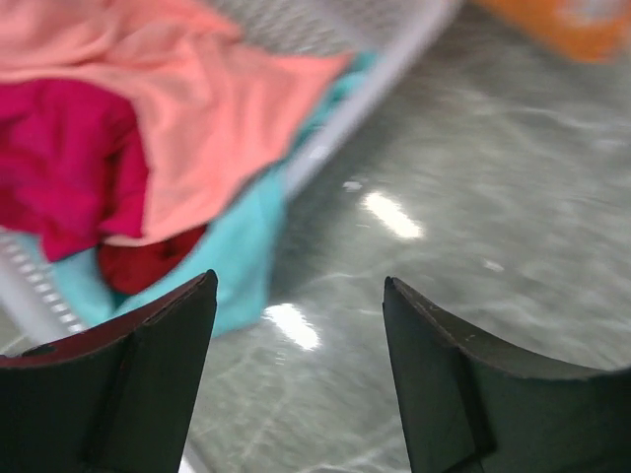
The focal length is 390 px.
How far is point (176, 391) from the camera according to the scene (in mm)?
109

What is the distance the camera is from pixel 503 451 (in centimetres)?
6.0

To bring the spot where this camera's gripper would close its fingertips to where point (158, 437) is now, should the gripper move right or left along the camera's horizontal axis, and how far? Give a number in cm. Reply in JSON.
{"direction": "left", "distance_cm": 3.4}

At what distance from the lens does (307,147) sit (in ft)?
0.71

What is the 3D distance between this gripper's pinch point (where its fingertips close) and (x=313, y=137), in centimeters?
10.1

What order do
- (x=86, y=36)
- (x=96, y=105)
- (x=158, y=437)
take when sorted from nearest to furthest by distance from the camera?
(x=158, y=437)
(x=96, y=105)
(x=86, y=36)

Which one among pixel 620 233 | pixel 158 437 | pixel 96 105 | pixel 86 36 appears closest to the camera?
pixel 158 437

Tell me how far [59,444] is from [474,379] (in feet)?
0.23

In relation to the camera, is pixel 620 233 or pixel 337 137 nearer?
pixel 337 137

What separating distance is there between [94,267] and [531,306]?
1.024ft

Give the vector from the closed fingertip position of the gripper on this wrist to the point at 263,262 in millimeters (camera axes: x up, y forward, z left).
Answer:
(3, 85, 25)

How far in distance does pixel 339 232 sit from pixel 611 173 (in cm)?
20.5

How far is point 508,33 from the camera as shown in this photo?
297mm

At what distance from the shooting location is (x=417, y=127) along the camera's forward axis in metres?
0.31

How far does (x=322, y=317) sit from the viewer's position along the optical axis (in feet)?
1.05

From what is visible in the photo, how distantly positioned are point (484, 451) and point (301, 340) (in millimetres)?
265

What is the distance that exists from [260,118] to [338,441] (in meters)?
0.26

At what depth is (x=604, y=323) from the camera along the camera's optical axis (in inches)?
10.86

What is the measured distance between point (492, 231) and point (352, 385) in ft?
0.54

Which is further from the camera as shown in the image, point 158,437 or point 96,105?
point 96,105

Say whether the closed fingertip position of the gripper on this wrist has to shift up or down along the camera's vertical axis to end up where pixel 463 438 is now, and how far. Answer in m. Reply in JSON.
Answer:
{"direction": "down", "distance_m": 0.019}

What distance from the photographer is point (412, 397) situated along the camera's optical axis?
106 mm

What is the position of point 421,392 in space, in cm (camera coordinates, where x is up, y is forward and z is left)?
(-3.9, 9.7, -2.7)

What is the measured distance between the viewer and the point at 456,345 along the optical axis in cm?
8.3

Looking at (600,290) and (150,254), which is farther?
(600,290)

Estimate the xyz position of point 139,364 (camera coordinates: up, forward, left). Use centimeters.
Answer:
(-2.8, 8.6, 3.9)

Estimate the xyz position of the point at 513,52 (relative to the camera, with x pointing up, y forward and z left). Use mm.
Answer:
(144, 295, -154)
